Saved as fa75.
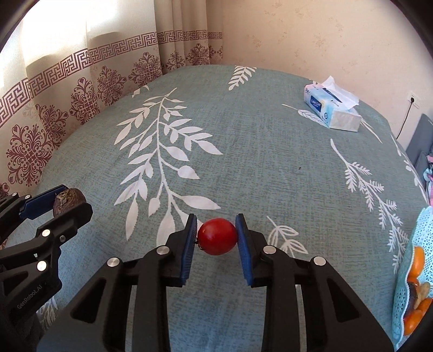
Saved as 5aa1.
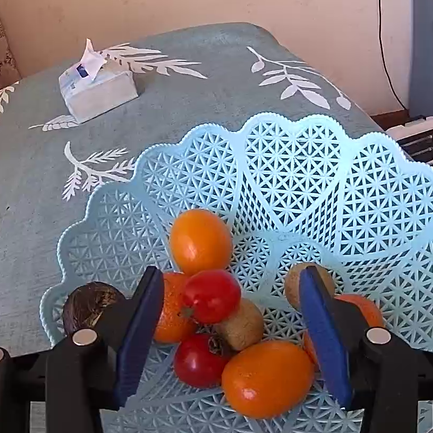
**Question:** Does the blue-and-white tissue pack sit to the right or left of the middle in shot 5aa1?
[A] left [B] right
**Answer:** A

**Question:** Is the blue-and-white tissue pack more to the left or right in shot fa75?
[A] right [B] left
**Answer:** A

